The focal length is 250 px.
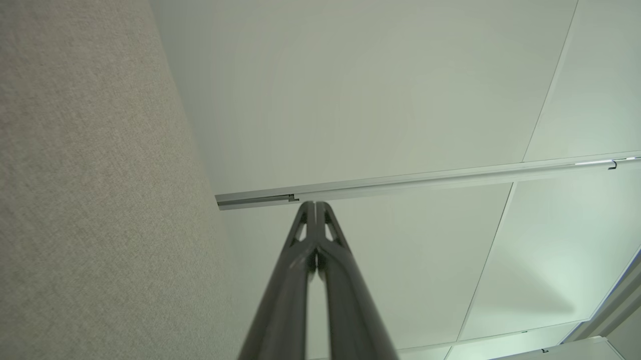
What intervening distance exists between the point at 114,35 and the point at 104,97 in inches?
2.79

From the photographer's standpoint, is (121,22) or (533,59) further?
(533,59)

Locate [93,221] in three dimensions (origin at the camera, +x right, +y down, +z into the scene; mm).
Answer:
(-163, 22, 172)

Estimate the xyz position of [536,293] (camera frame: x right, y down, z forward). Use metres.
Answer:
(1.070, 0.509, 1.169)

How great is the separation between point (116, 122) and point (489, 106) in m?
0.839

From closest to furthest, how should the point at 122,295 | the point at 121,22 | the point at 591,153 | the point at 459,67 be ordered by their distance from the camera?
the point at 122,295
the point at 121,22
the point at 459,67
the point at 591,153

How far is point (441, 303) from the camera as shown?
3.701 ft

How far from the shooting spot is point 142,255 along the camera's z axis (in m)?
0.217

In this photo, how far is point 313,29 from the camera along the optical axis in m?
0.560

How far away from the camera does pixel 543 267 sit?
1.075 m

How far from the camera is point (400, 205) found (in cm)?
84.4

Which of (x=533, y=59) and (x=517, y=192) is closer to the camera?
(x=533, y=59)

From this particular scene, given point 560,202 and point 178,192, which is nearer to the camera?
point 178,192

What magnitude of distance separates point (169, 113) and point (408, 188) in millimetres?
706

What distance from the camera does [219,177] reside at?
28.44 inches

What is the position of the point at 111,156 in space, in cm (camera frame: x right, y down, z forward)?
(-17.0, -2.8, 19.6)

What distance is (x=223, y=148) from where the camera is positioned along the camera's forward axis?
0.678m

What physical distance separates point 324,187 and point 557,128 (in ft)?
2.491

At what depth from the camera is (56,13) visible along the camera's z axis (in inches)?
6.13

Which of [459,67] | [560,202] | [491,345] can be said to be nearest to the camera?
[459,67]

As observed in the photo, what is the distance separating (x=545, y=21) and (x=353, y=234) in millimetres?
803

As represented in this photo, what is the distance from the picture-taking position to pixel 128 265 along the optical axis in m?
0.199
